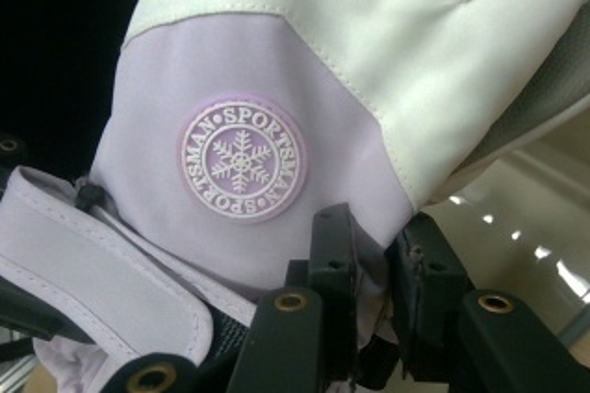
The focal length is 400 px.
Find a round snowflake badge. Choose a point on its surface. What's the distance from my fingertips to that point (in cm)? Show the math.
Where the fingertips would meet: at (361, 253), depth ~ 11.2 cm
Round snowflake badge: at (242, 151), depth ~ 9.4 cm
Forward = object depth - fingertip depth = 9.4 - 11.2 = -1.8 cm
Right of the fingertips ~ -2.9 cm
Down from the fingertips ~ -2.5 cm
Total distance = sqrt(forward**2 + right**2 + down**2) = sqrt((-1.8)**2 + (-2.9)**2 + (-2.5)**2) = 4.2 cm
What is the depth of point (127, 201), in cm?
10.5
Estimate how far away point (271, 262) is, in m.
0.103
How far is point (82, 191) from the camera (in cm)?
10.7
